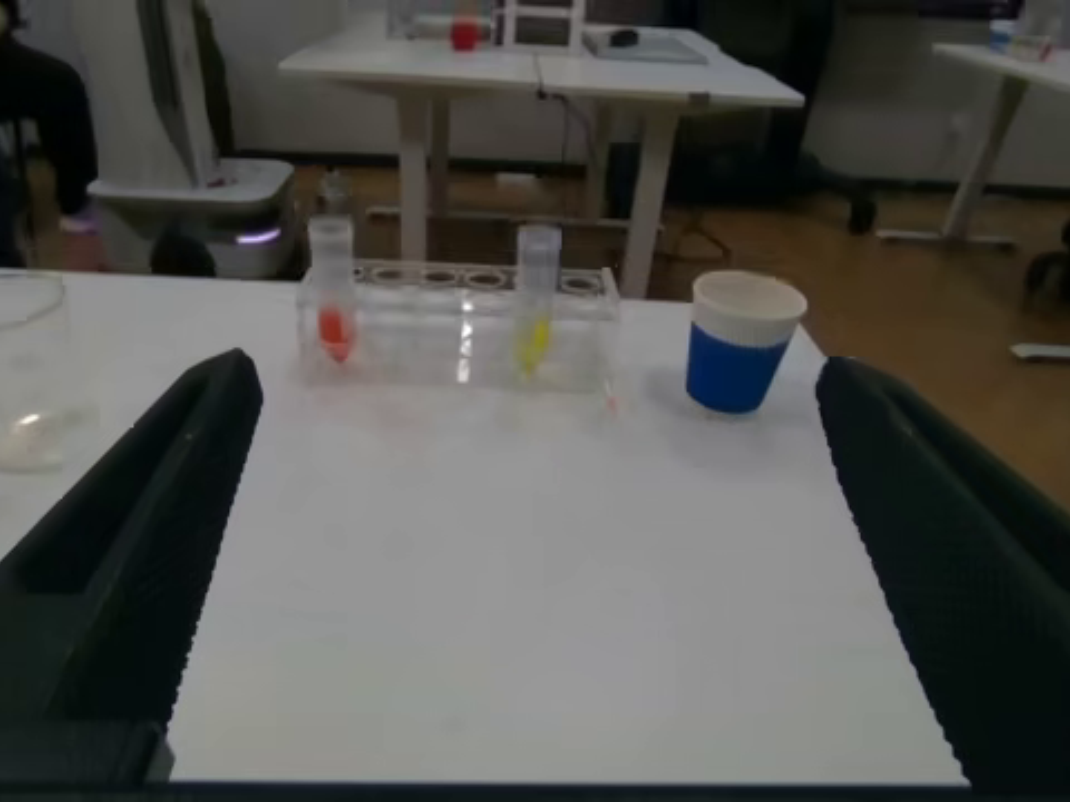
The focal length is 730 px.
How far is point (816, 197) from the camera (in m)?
3.289
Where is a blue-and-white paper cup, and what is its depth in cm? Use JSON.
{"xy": [750, 310], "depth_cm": 52.3}
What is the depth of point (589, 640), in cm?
37.8
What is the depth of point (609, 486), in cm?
47.8
